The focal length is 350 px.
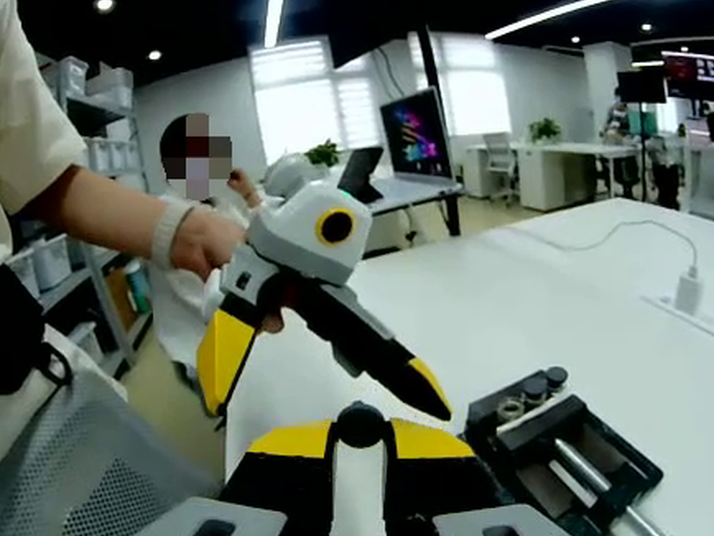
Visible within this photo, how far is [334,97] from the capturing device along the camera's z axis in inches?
172.73

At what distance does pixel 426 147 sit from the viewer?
0.860 m

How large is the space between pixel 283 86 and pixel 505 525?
16.209 ft

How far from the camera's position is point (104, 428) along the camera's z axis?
19.0 centimetres

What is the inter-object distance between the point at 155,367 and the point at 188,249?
1921 mm

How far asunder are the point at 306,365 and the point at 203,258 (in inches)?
7.94

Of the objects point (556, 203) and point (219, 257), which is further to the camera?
point (556, 203)

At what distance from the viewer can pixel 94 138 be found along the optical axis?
5.827ft

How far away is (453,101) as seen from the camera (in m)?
4.529

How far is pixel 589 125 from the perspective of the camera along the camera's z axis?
494.5 centimetres

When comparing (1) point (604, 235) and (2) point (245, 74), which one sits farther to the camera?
(2) point (245, 74)

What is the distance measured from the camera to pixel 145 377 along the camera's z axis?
65.94 inches

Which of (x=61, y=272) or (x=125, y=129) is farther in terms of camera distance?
(x=125, y=129)

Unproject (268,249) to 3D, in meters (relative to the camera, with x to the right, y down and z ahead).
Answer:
(-0.057, -0.012, 0.222)

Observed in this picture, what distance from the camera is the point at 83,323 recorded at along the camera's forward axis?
1529mm

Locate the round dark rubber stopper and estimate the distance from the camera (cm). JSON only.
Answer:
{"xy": [361, 425], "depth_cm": 11.8}

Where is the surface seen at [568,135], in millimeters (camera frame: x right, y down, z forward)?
(3679, -2262, 4928)

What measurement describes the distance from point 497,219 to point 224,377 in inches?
155.35
